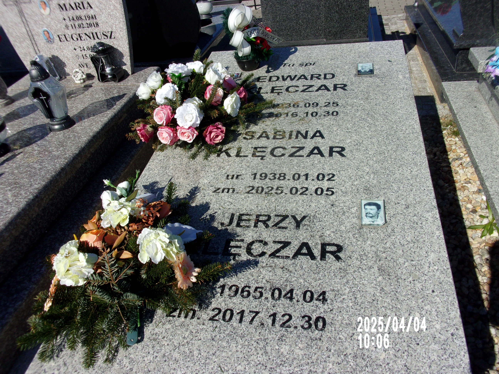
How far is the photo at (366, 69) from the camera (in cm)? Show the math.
Edge pixels: (357, 69), (373, 69)
Real size ≈ 7.1 cm
Size in pixels = 373 - 357 = 16 px
Focal length ≈ 400 px
Depth = focal length × real size / size in pixels = 400 × 7.1 / 16 = 177.5 cm
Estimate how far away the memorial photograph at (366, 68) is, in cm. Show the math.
Edge pixels: (357, 68), (373, 68)
Real size ≈ 7.0 cm
Size in pixels = 373 - 357 = 16 px
Depth = focal length × real size / size in pixels = 400 × 7.0 / 16 = 175.0 cm
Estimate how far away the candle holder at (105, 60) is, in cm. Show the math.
Edge pixels: (96, 42), (117, 81)
Real size ≈ 22.8 cm
Size in pixels = √((117 - 96)² + (81 - 42)²) = 44 px
Depth = focal length × real size / size in pixels = 400 × 22.8 / 44 = 207.3 cm
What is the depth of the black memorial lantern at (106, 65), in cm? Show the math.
Edge pixels: (95, 42), (116, 82)
Real size ≈ 22.7 cm
Size in pixels = √((116 - 95)² + (82 - 42)²) = 45 px
Depth = focal length × real size / size in pixels = 400 × 22.7 / 45 = 201.8 cm
